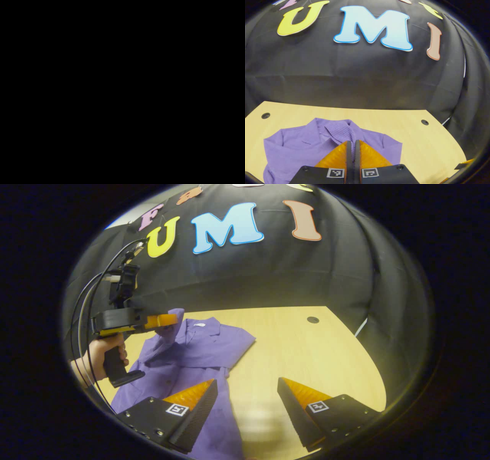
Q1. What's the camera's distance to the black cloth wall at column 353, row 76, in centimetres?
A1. Close to 46.1 centimeters.

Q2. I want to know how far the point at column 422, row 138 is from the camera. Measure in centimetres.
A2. It's roughly 35.3 centimeters from the lens.

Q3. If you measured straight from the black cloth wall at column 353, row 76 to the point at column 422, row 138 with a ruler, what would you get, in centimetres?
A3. Estimated: 47.3 centimeters.

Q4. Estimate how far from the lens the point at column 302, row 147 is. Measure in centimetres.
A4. Maybe 21.6 centimeters.

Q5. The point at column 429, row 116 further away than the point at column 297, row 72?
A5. Yes

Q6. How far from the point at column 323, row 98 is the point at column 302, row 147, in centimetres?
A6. Roughly 31.6 centimeters.

